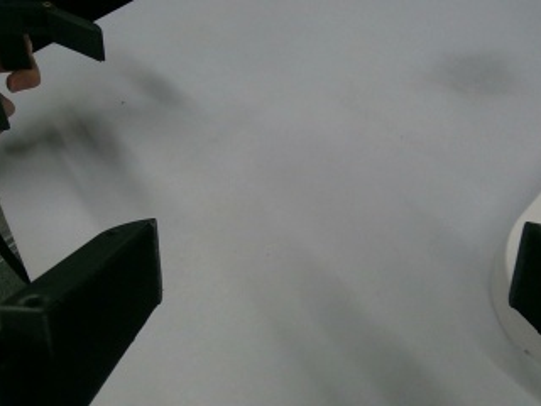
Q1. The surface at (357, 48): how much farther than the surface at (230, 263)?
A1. 89 millimetres

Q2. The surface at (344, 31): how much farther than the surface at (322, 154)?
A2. 77 millimetres

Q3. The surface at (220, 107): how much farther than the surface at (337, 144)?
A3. 59 millimetres

